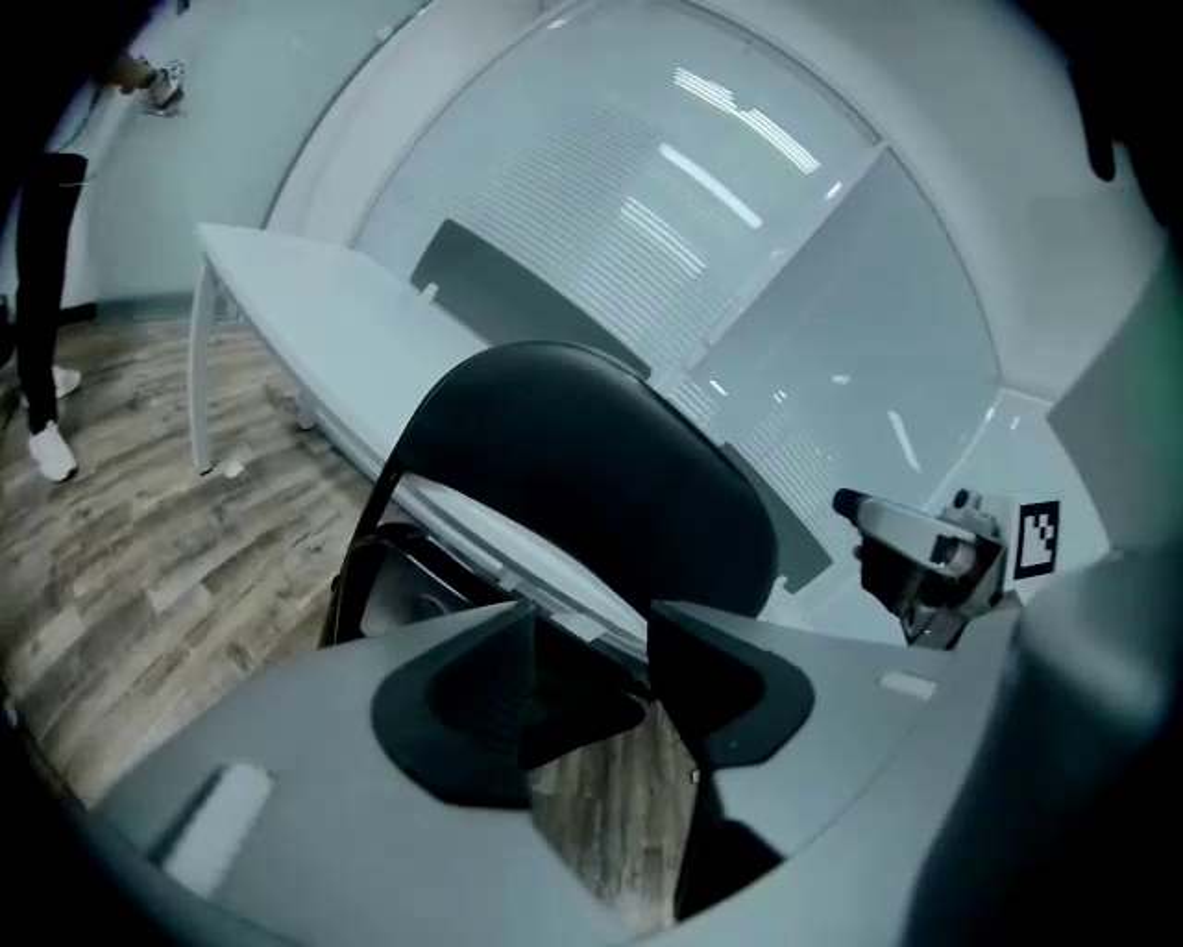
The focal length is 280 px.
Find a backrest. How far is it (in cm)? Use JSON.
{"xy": [548, 431], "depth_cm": 23.9}
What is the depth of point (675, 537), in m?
0.260
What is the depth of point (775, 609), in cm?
61.9
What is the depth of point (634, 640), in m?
0.343
